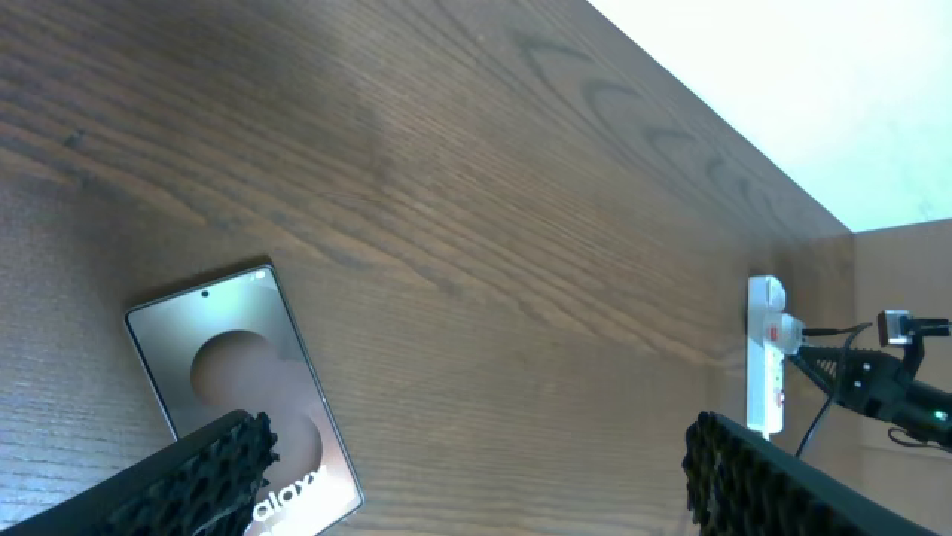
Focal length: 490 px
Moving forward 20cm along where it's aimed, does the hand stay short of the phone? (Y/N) N
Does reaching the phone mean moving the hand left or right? Left
